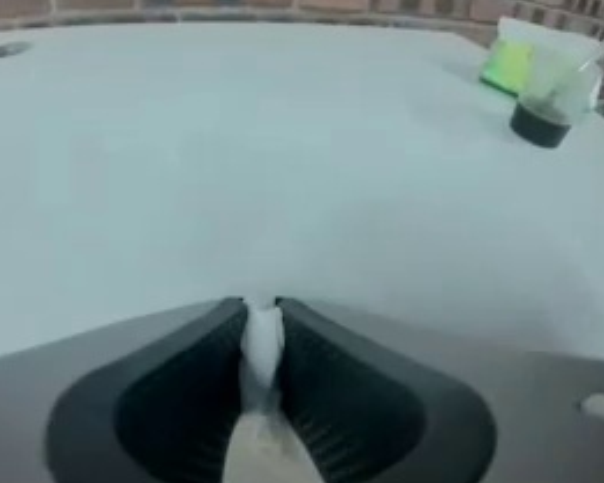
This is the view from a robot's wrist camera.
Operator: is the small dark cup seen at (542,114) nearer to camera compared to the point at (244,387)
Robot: no
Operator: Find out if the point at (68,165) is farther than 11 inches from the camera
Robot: no
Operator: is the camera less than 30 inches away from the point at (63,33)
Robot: yes
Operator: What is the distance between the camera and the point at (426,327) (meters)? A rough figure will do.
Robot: 0.16 meters
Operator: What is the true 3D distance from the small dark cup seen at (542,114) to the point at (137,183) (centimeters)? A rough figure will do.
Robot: 31 centimeters
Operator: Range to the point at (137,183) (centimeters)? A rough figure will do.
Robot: 17 centimeters
